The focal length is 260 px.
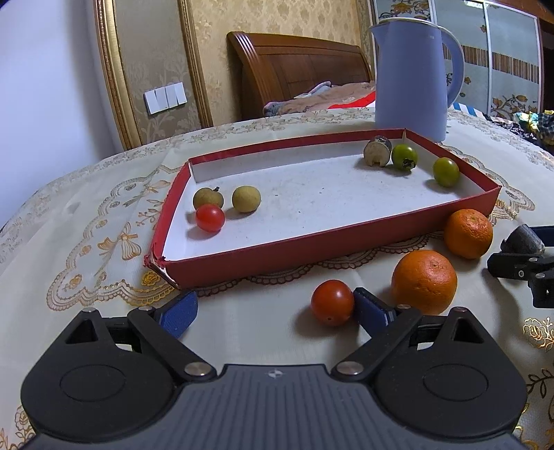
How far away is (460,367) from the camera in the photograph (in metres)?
0.05

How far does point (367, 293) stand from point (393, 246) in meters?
0.08

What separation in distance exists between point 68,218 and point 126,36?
0.74 m

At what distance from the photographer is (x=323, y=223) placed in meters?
0.23

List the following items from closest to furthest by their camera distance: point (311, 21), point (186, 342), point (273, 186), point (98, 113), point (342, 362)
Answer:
point (342, 362) → point (186, 342) → point (273, 186) → point (98, 113) → point (311, 21)

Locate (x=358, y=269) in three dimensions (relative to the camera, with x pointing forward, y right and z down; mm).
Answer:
(179, 61, 28)

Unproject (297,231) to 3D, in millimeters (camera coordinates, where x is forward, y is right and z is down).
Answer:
(220, 20, 1)

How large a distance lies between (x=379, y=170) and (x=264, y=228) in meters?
0.17

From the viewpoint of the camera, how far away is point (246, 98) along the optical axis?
1144mm

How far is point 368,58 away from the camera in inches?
91.09

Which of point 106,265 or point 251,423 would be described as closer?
point 251,423

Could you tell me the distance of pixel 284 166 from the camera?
1.074 feet

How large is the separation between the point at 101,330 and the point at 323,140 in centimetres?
32.2

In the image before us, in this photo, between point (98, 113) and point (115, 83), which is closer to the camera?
point (115, 83)

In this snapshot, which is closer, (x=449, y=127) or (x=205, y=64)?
(x=449, y=127)

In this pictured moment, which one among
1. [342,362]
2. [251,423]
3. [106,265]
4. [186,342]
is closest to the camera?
[251,423]

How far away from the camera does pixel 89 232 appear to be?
0.877 feet

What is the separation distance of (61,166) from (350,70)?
7.018ft

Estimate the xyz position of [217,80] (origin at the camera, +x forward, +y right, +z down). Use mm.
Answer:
(1024, -259, -681)

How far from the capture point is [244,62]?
3.349 ft

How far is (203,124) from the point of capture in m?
1.01

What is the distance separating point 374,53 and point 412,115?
2992 mm

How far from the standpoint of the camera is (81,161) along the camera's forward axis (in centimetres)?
70.7
